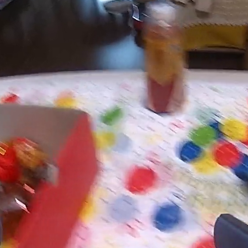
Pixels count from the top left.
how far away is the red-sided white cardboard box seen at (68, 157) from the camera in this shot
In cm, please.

36.8 centimetres

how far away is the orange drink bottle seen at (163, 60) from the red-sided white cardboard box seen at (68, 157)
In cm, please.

23.4 centimetres

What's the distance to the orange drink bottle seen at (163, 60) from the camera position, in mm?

499 millimetres

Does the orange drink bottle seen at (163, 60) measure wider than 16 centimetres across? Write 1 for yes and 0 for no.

0

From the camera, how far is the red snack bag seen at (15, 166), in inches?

16.2 inches

